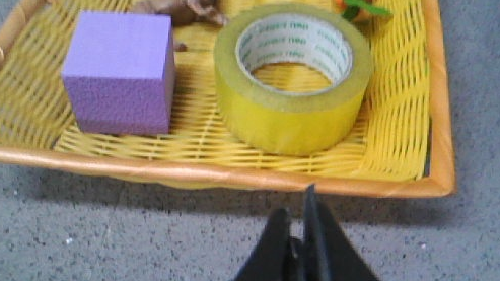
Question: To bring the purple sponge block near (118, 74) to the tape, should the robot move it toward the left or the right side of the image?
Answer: right

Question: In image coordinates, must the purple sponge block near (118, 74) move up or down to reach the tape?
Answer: down

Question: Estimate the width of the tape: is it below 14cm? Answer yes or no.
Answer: yes

